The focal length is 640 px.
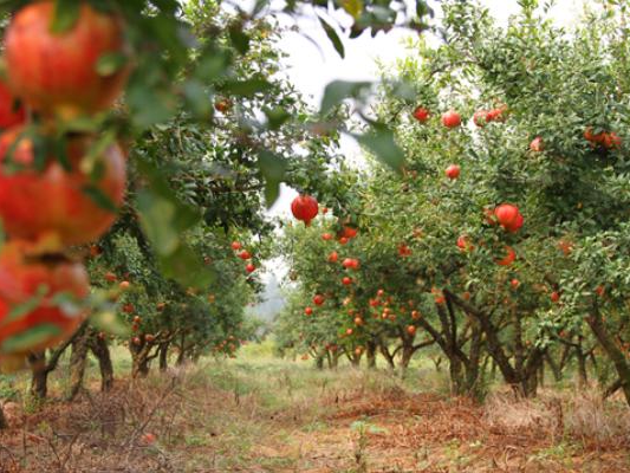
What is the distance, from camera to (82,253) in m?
4.34

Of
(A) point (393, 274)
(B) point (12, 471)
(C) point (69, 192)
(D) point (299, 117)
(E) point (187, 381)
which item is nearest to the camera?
(C) point (69, 192)

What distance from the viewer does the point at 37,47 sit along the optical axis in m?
0.51

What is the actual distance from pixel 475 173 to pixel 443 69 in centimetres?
110

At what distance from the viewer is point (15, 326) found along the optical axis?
533mm

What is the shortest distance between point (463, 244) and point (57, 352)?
22.8 ft

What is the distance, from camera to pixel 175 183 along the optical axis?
3984 millimetres

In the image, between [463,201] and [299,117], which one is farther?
[463,201]

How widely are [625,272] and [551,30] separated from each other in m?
2.56

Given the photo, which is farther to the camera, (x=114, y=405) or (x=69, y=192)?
(x=114, y=405)

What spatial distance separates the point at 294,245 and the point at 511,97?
26.1 ft

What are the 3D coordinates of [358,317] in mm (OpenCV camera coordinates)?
(961, 1780, 14128)

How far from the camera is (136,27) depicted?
549mm

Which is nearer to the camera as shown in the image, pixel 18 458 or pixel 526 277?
pixel 18 458

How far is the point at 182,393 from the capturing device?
545 inches

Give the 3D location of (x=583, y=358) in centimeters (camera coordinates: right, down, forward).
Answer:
(678, 309, 1627)

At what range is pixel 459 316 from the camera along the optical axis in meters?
17.9

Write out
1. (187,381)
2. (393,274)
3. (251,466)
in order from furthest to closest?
(187,381)
(393,274)
(251,466)

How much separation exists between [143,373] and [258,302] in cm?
397

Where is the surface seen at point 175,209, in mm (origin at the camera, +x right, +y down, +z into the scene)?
(-138, -26, 636)

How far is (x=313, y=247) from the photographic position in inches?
542

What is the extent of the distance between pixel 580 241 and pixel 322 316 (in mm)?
14319

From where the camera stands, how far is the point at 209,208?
15.1 feet
